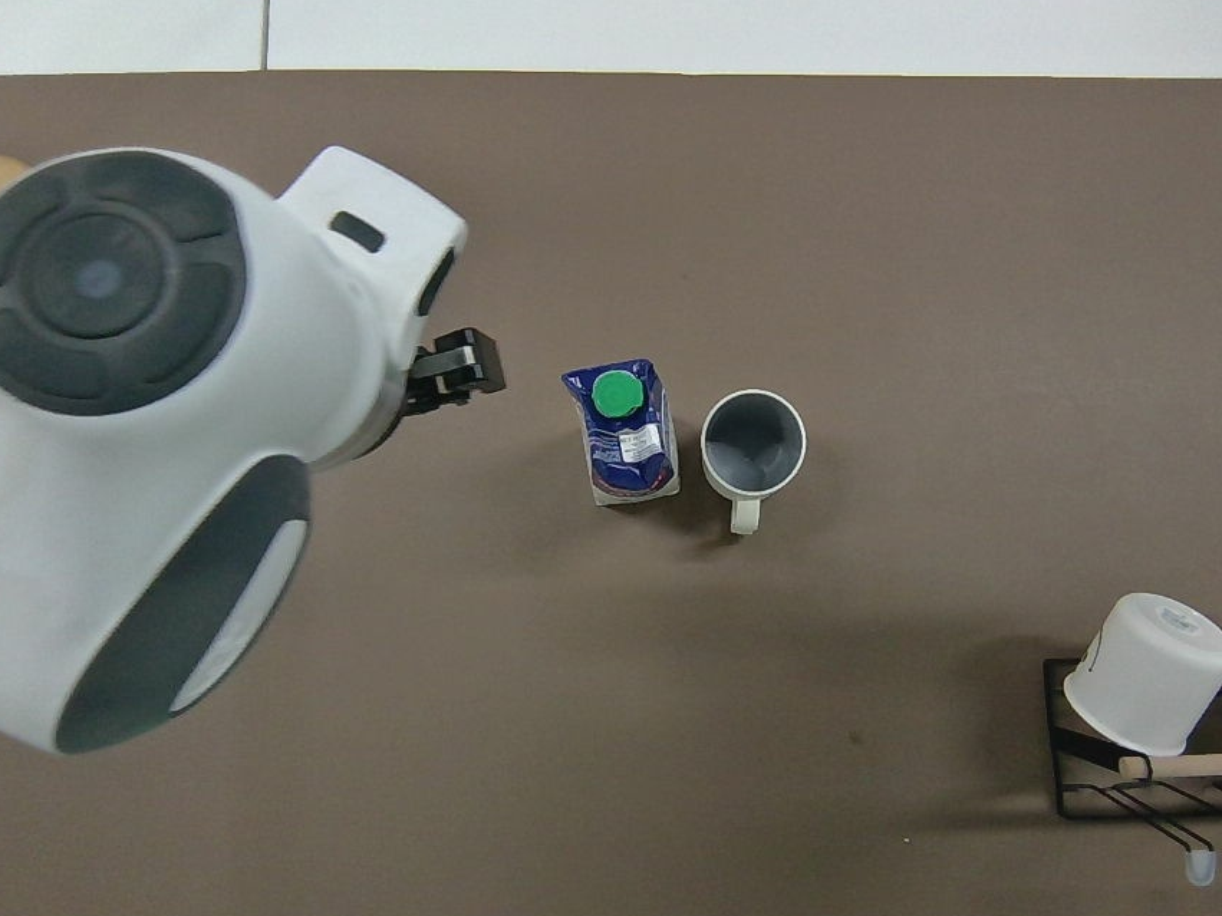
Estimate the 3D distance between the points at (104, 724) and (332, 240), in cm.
19.4
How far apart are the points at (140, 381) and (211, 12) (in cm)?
85.1
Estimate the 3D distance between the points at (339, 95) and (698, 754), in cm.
66.9
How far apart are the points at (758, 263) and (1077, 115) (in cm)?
32.0
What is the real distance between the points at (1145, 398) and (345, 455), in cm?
72.2
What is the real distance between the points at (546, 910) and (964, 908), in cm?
34.7
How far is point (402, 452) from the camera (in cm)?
85.8
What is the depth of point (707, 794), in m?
0.830
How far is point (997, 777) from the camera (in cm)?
83.0
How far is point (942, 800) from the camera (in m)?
0.829
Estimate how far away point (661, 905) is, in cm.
81.7
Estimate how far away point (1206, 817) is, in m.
0.821
